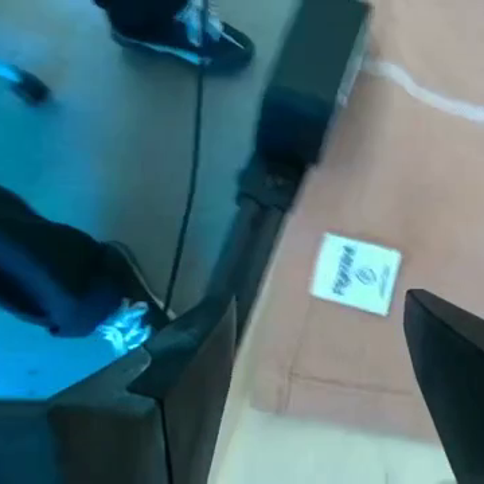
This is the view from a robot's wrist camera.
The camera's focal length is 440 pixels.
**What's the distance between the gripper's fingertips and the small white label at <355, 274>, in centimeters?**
6.4

